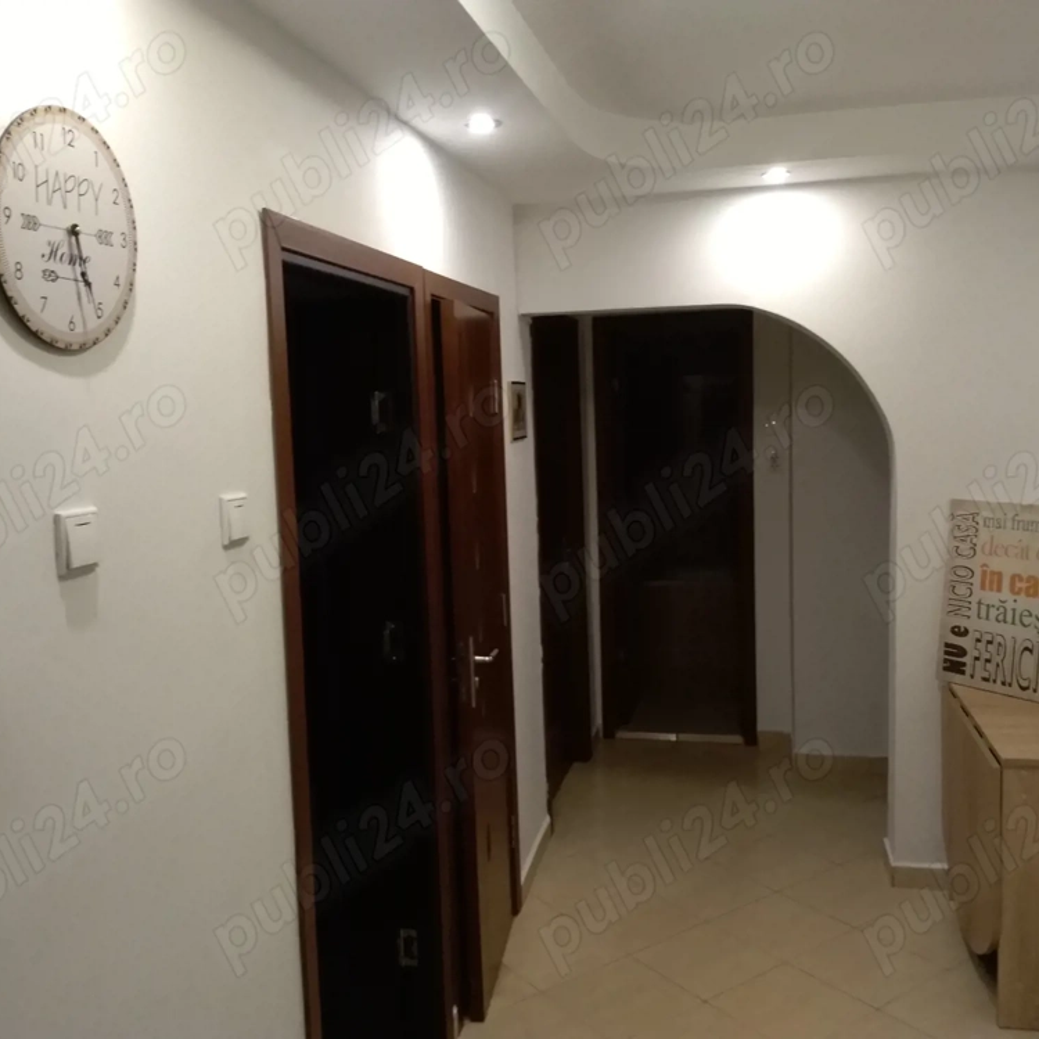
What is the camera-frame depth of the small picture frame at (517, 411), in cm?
362.9
